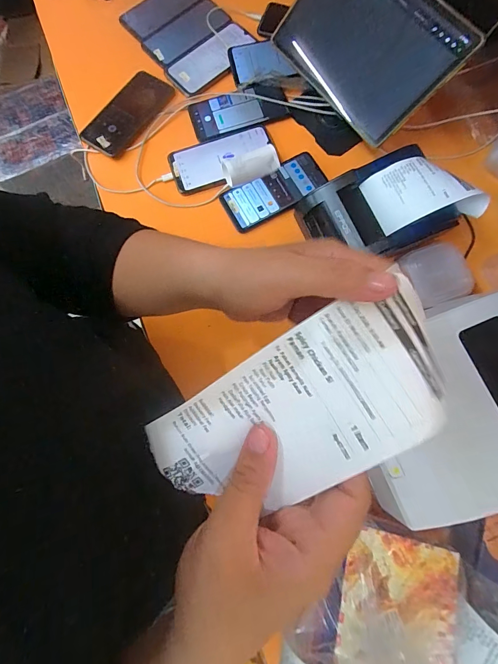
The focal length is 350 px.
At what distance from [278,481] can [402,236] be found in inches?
14.51

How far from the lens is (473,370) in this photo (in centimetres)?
35.5

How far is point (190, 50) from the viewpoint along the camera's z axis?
1.816ft

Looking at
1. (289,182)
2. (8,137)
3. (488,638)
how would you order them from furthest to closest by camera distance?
1. (8,137)
2. (289,182)
3. (488,638)

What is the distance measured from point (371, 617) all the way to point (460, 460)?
170 millimetres

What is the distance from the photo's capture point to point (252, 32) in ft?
1.823

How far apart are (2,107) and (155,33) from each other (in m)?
0.889

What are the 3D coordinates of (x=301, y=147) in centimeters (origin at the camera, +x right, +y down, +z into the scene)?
(8.6, -31.1, 53.7)

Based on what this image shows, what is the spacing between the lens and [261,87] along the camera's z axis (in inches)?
21.06

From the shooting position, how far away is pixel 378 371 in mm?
192

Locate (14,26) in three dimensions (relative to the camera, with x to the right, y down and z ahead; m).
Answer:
(-0.944, -1.231, 1.147)

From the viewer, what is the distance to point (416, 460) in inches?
14.53

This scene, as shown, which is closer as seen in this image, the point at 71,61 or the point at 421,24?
the point at 421,24

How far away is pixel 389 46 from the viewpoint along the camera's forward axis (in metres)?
0.431

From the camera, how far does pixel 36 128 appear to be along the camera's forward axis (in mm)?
1058

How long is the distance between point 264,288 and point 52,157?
1.227 meters

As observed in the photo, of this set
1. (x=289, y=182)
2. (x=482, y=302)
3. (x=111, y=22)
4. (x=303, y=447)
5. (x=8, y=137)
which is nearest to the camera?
(x=303, y=447)

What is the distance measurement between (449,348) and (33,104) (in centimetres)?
146.6

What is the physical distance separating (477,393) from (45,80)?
1.576m

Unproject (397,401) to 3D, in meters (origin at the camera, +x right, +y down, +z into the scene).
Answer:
(0.074, 0.031, 0.192)

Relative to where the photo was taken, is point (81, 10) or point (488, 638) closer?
point (488, 638)

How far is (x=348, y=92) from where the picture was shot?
0.495m

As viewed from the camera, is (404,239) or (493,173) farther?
(493,173)
